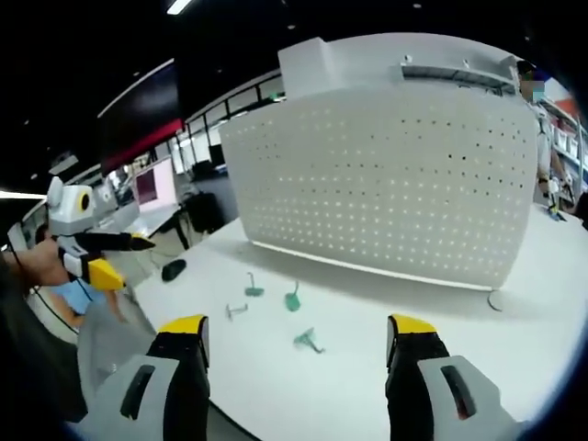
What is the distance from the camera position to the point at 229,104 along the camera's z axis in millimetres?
3804

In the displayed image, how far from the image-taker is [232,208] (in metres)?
2.44

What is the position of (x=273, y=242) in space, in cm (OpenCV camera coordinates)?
(-6.8, 4.1, 54.2)

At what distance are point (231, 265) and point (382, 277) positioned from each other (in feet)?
1.27

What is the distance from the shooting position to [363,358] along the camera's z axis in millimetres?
232

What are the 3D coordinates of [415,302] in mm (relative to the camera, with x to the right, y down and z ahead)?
(223, 142, 299)

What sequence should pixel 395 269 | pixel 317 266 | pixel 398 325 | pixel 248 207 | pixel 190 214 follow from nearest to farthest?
pixel 398 325 → pixel 395 269 → pixel 317 266 → pixel 248 207 → pixel 190 214

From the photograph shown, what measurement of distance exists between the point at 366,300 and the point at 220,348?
0.28 m

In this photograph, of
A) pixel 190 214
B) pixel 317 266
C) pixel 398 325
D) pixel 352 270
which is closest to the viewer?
pixel 398 325

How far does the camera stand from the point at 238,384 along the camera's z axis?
0.703 ft

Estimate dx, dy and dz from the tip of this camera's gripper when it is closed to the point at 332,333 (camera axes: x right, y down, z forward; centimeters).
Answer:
(4.6, 12.2, 15.9)

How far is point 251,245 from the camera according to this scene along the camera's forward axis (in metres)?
0.59

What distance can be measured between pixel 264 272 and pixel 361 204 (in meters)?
0.28

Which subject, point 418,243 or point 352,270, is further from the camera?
point 352,270

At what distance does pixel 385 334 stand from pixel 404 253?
163 millimetres

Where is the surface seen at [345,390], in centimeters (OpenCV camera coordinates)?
(6.6, 22.4, 19.1)

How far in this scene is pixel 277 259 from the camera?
51.1 centimetres

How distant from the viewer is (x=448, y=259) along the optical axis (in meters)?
0.29

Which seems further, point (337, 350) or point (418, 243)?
point (418, 243)

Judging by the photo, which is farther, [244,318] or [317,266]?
[317,266]

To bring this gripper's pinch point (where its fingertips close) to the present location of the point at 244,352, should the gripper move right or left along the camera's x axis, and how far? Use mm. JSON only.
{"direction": "left", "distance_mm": 100}

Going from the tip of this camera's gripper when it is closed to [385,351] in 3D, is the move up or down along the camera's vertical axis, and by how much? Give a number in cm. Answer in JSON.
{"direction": "down", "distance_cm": 13.5}

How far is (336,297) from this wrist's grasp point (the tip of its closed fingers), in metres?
0.26

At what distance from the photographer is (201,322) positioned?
90 millimetres

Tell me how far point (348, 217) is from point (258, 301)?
0.25 metres

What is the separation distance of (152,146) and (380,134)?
0.82 meters

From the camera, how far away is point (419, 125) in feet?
0.74
